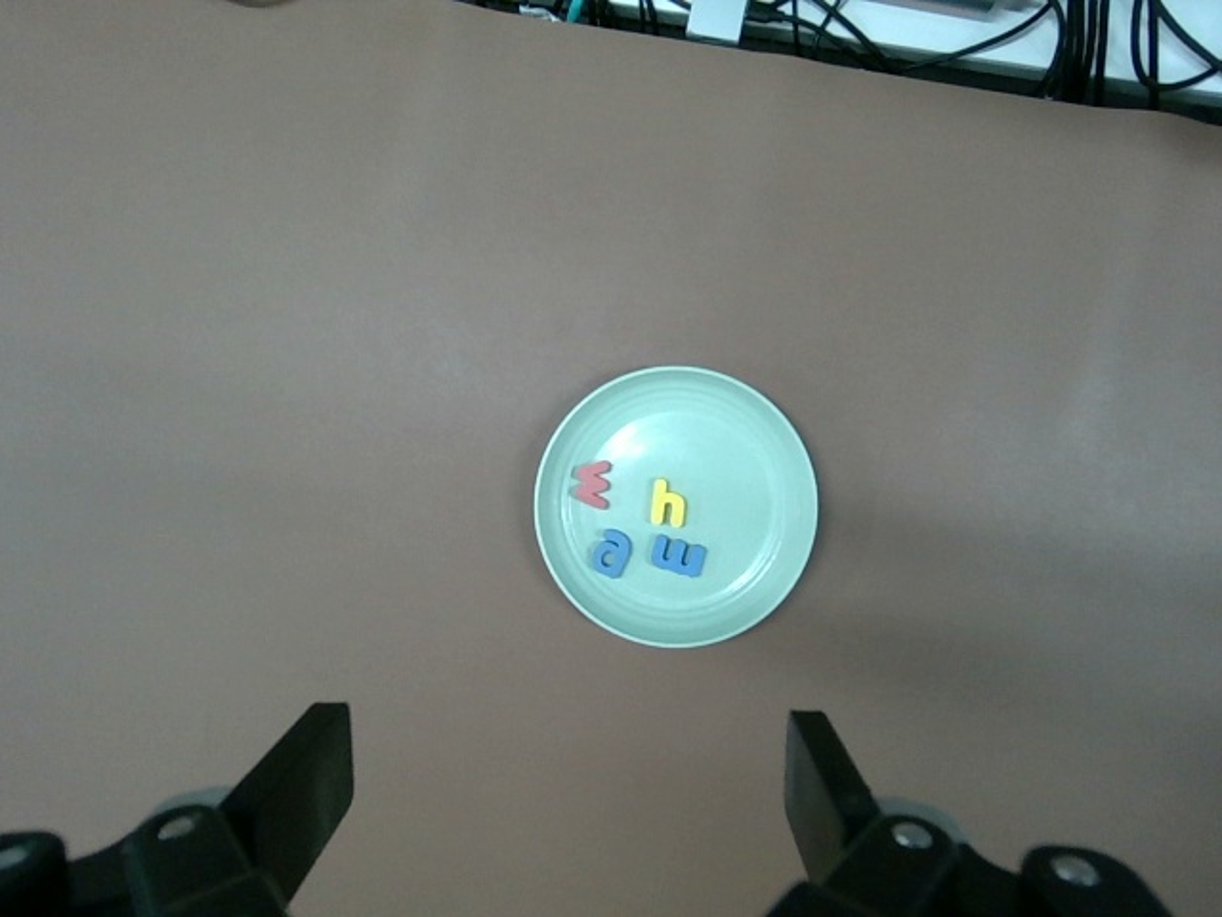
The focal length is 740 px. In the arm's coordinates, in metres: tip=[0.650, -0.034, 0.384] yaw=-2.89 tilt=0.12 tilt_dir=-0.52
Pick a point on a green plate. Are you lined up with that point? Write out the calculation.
Green plate: pixel (674, 507)
Where the gripper would land: (649, 548)
Gap right in the image ~ 0.019 m
Gap up in the image ~ 0.030 m
Image right, in the arm's axes = (cos(yaw), sin(yaw)) = (cos(-2.89), sin(-2.89)) = (-0.969, -0.249)
Image up, in the arm's axes = (-sin(yaw), cos(yaw)) = (0.249, -0.969)
Move = gap right * image right + gap up * image up = 0.019 * (-0.969, -0.249) + 0.030 * (0.249, -0.969) = (-0.011, -0.034) m
Target = tip + move = (0.650, -0.034) + (-0.011, -0.034) = (0.639, -0.068) m
Length of the move = sqrt((-0.011)**2 + (-0.034)**2) = 0.036 m
Lined up (within 0.02 m)? 0.036 >= 0.02, so no
